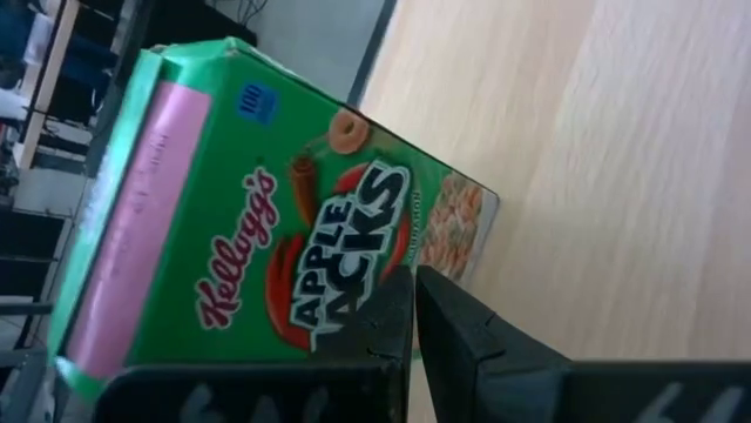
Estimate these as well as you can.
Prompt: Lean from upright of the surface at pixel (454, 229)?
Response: Around 9°.

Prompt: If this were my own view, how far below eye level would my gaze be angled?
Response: Around 50°.

